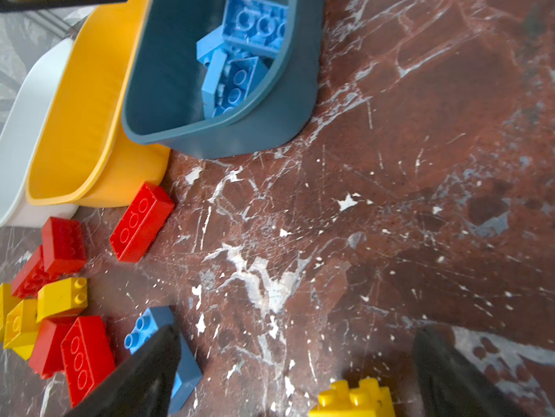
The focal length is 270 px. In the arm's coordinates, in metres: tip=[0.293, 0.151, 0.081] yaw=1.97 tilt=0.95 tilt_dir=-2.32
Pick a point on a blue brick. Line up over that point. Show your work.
Blue brick: pixel (253, 28)
Spot straight below the gripper: (353, 321)
Error right in the picture ≈ -0.044 m
Error up in the picture ≈ 0.189 m
Picture right, in the arm's axes = (cos(yaw), sin(yaw)) = (cos(1.97), sin(1.97)) = (-0.389, 0.921)
Picture up, in the arm's axes = (-sin(yaw), cos(yaw)) = (-0.921, -0.389)
Move = error right × picture right + error up × picture up = -0.044 × (-0.389, 0.921) + 0.189 × (-0.921, -0.389) = (-0.157, -0.114) m
New position = tip + move = (0.293, 0.151) + (-0.157, -0.114) = (0.136, 0.037) m
Distance to move = √((-0.157)² + (-0.114)²) = 0.194 m
Lined up to begin with (within 0.02 m)? 0.194 ≥ 0.02, so no
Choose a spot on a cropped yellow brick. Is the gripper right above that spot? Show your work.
Cropped yellow brick: pixel (62, 297)
Spot straight below the gripper: (353, 321)
Error right in the picture ≈ -0.298 m
Error up in the picture ≈ 0.013 m
Picture right, in the arm's axes = (cos(yaw), sin(yaw)) = (cos(1.97), sin(1.97)) = (-0.389, 0.921)
Picture up, in the arm's axes = (-sin(yaw), cos(yaw)) = (-0.921, -0.389)
Move = error right × picture right + error up × picture up = -0.298 × (-0.389, 0.921) + 0.013 × (-0.921, -0.389) = (0.104, -0.280) m
New position = tip + move = (0.293, 0.151) + (0.104, -0.280) = (0.397, -0.129) m
Distance to move = √(0.104² + (-0.280)²) = 0.299 m
Lined up (within 0.02 m)? 0.299 ≥ 0.02, so no
